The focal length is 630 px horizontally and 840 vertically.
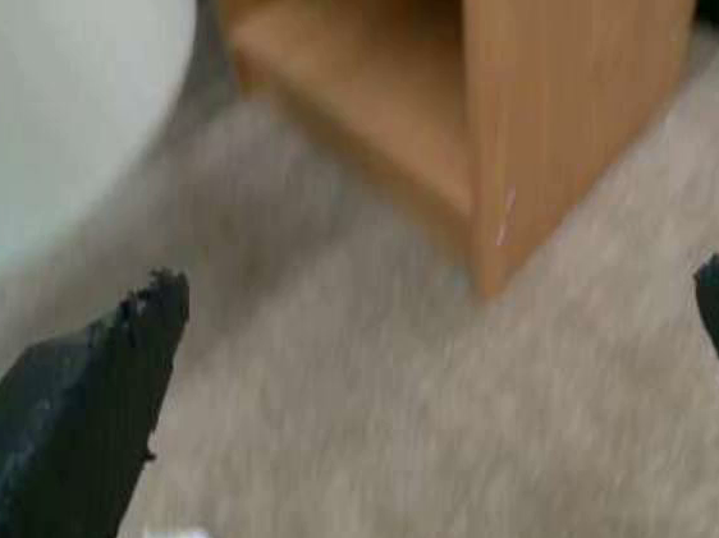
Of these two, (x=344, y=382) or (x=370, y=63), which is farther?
(x=370, y=63)

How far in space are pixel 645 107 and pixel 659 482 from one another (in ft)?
0.993

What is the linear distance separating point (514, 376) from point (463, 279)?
0.294ft

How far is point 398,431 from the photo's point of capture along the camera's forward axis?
0.463 meters

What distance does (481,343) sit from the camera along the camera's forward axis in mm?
495

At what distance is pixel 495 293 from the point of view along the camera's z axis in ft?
1.701

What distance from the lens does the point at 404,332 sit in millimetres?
514

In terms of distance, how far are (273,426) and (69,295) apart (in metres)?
0.257

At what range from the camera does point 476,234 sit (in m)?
0.492

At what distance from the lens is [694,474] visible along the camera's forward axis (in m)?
0.401

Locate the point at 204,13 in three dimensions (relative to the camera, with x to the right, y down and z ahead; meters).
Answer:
(-0.216, -0.270, 0.906)

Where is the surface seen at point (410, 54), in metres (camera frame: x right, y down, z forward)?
(0.052, -0.159, 0.622)

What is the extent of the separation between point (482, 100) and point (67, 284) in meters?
0.429

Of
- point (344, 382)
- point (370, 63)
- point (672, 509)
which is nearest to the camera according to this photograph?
point (672, 509)

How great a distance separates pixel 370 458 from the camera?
0.454m

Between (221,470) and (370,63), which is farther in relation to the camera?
(370,63)

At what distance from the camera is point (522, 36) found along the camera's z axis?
42.7 cm

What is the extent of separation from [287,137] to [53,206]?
1.363 ft

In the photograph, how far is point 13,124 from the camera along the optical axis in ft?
0.892

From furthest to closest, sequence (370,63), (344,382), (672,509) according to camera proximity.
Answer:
1. (370,63)
2. (344,382)
3. (672,509)

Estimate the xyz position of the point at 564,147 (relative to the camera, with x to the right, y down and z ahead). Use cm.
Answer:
(17.3, -7.6, 51.8)

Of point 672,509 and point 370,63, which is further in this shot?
point 370,63

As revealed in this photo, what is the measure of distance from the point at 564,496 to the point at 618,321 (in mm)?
130
